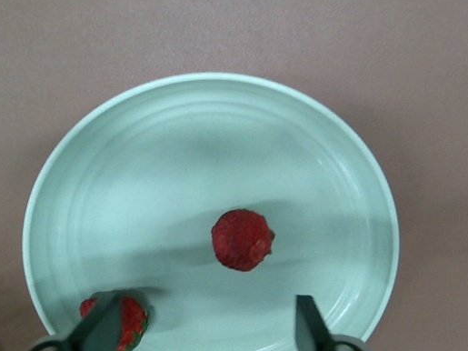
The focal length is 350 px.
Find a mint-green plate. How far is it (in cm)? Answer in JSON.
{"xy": [318, 161], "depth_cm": 19.4}
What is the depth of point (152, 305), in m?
0.213
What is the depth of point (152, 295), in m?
0.211
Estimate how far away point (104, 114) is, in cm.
16.8
